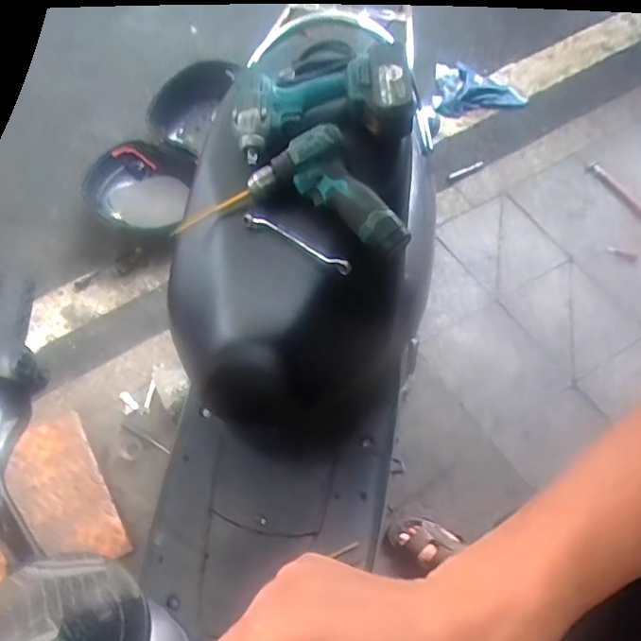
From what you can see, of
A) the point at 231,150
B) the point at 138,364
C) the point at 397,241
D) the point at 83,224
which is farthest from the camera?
the point at 83,224

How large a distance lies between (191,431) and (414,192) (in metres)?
0.565

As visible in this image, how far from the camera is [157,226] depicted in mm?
1654

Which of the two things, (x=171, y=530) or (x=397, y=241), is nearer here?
(x=397, y=241)

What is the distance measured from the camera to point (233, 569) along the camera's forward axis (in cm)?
97.9

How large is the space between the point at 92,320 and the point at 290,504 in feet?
2.788

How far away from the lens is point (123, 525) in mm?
1278

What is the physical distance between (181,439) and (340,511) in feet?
1.003

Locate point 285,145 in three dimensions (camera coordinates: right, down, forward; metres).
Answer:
(-0.047, -0.233, 0.767)

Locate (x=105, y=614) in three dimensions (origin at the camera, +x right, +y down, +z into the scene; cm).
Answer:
(-13.8, 18.9, 37.1)

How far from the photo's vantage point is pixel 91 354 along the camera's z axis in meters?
1.552

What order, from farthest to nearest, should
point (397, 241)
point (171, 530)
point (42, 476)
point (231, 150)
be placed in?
1. point (42, 476)
2. point (171, 530)
3. point (231, 150)
4. point (397, 241)

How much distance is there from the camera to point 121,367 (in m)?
1.462

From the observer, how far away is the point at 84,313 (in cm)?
156.1

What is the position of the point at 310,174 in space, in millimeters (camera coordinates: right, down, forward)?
(-13, -190, 749)

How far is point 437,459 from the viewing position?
1309 mm

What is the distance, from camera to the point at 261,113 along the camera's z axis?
76.4 cm

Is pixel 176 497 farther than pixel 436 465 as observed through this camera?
No

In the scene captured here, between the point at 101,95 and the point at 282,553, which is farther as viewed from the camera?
the point at 101,95

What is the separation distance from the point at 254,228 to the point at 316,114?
0.583 ft

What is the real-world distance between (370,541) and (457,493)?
0.397 meters

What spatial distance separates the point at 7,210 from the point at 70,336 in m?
0.486

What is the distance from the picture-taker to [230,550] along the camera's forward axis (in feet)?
3.233
